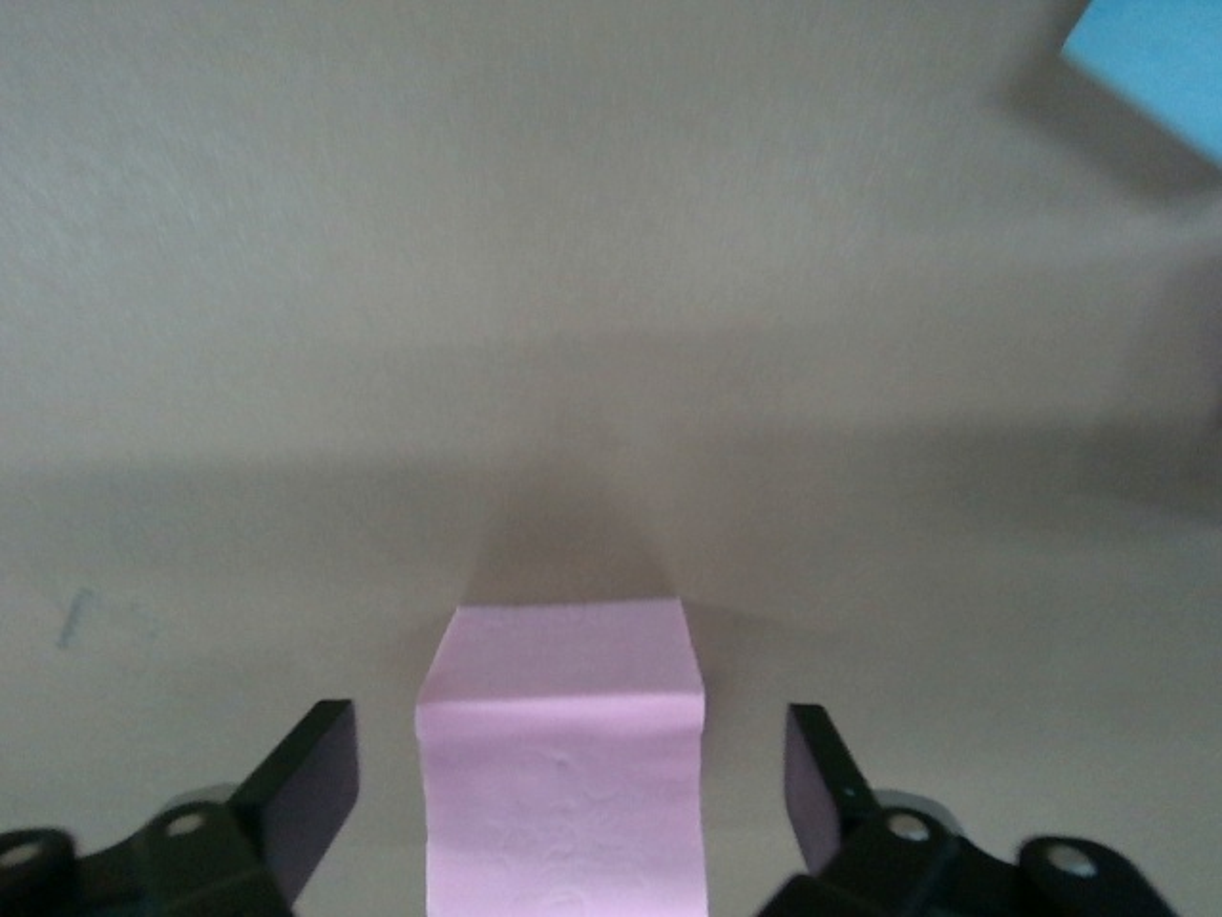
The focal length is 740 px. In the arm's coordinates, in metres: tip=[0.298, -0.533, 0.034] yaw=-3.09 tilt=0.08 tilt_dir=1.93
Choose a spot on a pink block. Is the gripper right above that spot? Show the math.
Pink block: pixel (558, 711)
Where the gripper would land: (570, 746)
Offset right in the picture: about -0.001 m
Offset up in the picture: about 0.015 m
Picture right, in the arm's axes = (cos(yaw), sin(yaw)) = (cos(-3.09), sin(-3.09)) = (-0.999, -0.052)
Picture up, in the arm's axes = (-sin(yaw), cos(yaw)) = (0.052, -0.999)
Move = offset right * picture right + offset up * picture up = -0.001 * (-0.999, -0.052) + 0.015 * (0.052, -0.999) = (0.002, -0.015) m
Goal = tip + move = (0.298, -0.533) + (0.002, -0.015) = (0.300, -0.548) m
Length of the move = sqrt(0.002^2 + (-0.015)^2) = 0.015 m
Lined up (within 0.02 m)? 0.015 < 0.02, so yes
